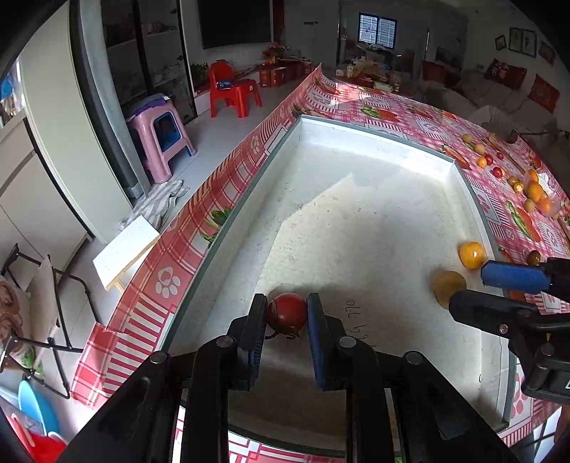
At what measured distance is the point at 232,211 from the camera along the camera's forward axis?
134 millimetres

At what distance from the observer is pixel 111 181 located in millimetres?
807

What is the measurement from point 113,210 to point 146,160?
0.357 metres

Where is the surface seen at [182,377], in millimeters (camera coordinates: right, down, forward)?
(-39, 50, 64)

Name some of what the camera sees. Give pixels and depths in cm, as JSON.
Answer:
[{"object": "red tomato", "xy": [287, 312], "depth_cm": 10.8}, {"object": "white tray", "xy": [374, 134], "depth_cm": 22.6}, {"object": "pink stool", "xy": [160, 139], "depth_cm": 105.7}]

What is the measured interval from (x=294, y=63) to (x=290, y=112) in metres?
3.489

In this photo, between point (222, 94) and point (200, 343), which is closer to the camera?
point (200, 343)

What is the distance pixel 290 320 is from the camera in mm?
106

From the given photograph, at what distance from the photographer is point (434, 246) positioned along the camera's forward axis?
160mm

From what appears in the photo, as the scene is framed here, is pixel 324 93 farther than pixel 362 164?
Yes

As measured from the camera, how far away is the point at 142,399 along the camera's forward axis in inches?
1.87

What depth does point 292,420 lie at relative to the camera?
0.291 feet

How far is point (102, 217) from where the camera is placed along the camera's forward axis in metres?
0.827

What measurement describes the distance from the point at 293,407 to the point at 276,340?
4.1cm

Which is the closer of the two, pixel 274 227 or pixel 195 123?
pixel 274 227

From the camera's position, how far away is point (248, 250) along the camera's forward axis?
0.156 m

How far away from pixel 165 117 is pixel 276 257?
1.384 m

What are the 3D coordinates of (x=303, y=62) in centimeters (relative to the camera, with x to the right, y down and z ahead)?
(27.8, -306.1, 277.2)
